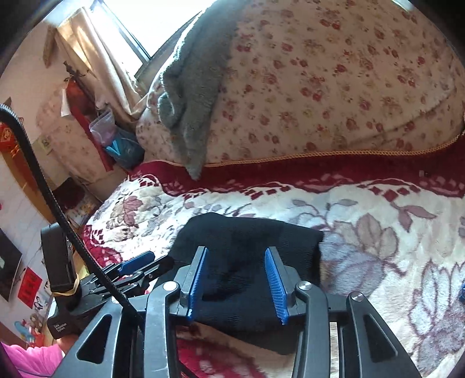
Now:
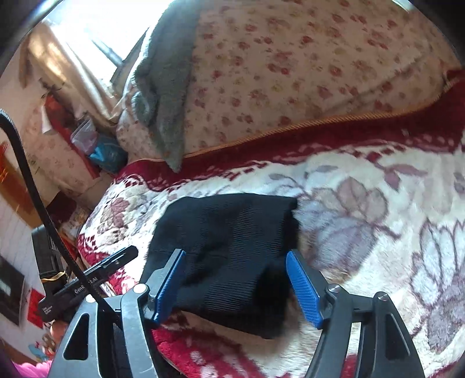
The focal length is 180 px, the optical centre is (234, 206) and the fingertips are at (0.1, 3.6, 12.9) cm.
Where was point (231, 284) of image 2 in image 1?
[252, 303]
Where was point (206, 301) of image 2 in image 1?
[225, 315]
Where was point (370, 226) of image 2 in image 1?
[382, 262]
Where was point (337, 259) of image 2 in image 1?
[350, 289]
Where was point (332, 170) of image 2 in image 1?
[352, 205]
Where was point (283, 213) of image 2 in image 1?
[310, 245]
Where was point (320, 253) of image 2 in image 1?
[336, 283]
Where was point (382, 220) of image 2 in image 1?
[392, 258]
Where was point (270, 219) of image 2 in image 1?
[299, 250]
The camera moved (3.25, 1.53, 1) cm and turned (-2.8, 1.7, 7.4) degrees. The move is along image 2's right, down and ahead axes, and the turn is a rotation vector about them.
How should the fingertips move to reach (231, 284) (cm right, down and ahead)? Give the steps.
In image 1: (252, 303)
Lens distortion: too large to triangulate
Depth by eye ≈ 13.9 cm
Right of the camera ≈ -0.2 cm
Down from the camera ≈ 6.4 cm
Offset = (right, down, depth) − fingertips = (-0.2, 6.4, 13.9) − (0.1, 3.6, 12.9) = (-0.3, 2.8, 1.0) cm
Is that point where the fingertips would close? no
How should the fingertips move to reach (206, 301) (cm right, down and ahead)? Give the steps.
In image 1: (225, 315)
Lens distortion: too large to triangulate
Depth by eye ≈ 13.9 cm
Right of the camera ≈ -2.4 cm
Down from the camera ≈ 8.2 cm
Offset = (right, down, depth) − fingertips = (-2.4, 8.2, 13.9) − (0.1, 3.6, 12.9) = (-2.5, 4.6, 1.0) cm
Is that point where the fingertips would close? no
